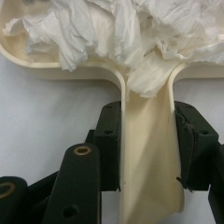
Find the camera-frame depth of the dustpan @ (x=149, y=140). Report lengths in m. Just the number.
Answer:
0.092
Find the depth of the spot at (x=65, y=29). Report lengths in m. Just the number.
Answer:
0.089
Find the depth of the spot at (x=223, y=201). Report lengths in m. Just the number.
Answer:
0.059
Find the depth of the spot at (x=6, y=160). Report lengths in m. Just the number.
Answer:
0.131
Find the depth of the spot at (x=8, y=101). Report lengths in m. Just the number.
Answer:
0.145
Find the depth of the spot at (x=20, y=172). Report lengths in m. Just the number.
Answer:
0.128
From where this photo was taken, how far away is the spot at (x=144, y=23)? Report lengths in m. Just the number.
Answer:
0.089
